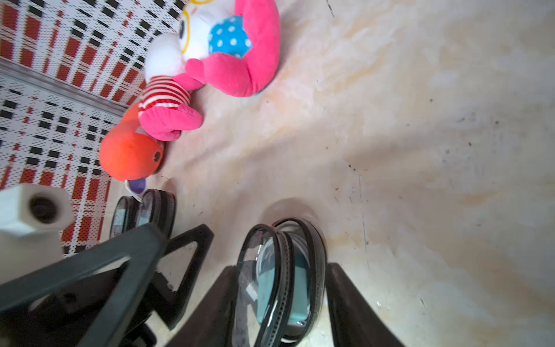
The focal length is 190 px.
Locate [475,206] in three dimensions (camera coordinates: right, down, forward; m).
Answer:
(0.128, 0.022, 0.127)

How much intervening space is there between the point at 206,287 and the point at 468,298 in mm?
267

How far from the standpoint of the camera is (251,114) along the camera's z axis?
0.919 feet

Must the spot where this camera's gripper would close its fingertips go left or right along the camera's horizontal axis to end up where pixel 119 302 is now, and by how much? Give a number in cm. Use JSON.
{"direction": "left", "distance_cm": 7.3}

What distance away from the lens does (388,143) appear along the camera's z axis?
0.545ft

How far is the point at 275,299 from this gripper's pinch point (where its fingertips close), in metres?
0.05

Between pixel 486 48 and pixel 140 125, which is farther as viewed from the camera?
pixel 140 125

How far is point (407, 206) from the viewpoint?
0.489 ft

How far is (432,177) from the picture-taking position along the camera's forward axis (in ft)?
0.47

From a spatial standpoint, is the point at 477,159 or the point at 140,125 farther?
the point at 140,125

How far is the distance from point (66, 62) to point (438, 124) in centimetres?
89.0

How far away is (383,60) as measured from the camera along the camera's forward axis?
0.600 ft

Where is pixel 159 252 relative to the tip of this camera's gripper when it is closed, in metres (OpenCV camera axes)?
(-0.063, -0.011, 0.006)

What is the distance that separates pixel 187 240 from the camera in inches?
6.82

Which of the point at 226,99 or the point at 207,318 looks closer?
the point at 207,318

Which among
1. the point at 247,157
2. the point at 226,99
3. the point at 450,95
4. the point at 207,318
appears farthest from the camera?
the point at 226,99

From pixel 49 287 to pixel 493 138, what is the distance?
0.26m

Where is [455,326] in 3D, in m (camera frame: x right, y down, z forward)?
(0.111, 0.091, 0.121)

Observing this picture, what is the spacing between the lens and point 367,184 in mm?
169

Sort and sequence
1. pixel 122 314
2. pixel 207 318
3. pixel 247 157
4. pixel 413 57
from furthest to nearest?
pixel 247 157 > pixel 413 57 > pixel 122 314 > pixel 207 318

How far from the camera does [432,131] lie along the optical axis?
149mm

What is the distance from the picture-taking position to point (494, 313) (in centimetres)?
11.4

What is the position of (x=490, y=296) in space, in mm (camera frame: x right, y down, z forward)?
(126, 70, 116)

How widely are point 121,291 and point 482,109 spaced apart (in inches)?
9.35

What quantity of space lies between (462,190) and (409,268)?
2.45 inches

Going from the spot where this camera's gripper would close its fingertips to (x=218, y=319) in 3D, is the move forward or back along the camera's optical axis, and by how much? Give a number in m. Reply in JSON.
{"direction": "back", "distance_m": 0.024}

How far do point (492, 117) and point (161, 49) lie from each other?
1.466 ft
